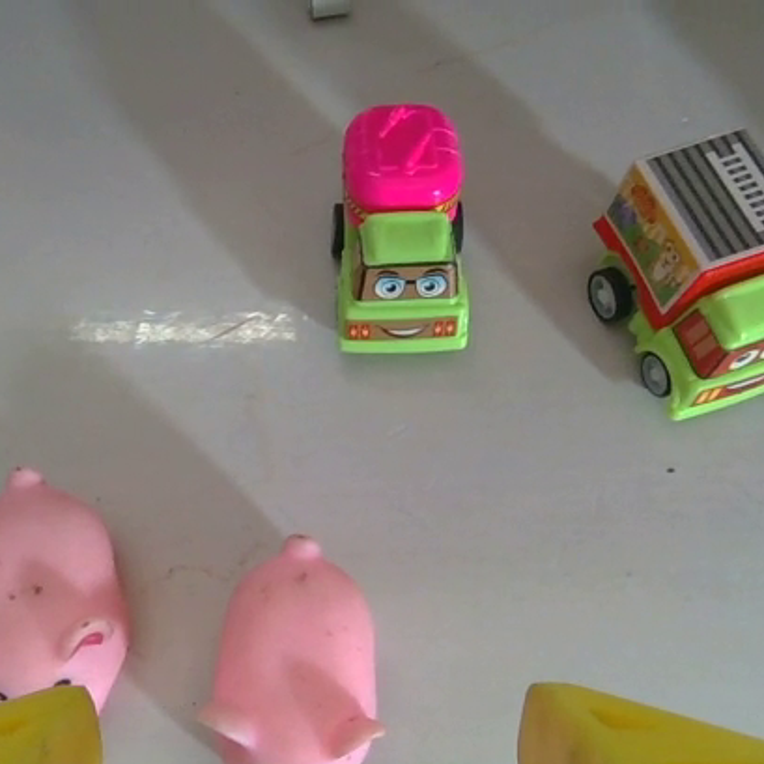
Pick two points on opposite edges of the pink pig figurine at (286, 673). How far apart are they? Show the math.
Physical span ≈ 2.9 cm
Opposite edges: (219, 655), (374, 697)
Span in the image = √((374 − 219)² + (697 − 655)²) = 161 px
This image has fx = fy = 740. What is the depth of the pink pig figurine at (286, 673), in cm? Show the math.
Depth = focal length × physical span / span in the image = 740 × 2.9 / 161 = 13.3 cm
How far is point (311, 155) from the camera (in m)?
0.197
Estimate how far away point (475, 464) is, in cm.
16.6
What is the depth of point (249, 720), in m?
0.126
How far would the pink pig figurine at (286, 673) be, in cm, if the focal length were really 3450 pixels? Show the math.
Depth = focal length × physical span / span in the image = 3450 × 2.9 / 161 = 62.1 cm
